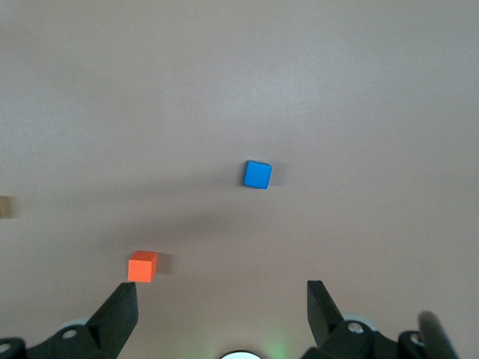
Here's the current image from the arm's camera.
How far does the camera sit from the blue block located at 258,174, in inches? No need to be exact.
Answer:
23 in
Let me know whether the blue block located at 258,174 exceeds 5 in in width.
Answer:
No
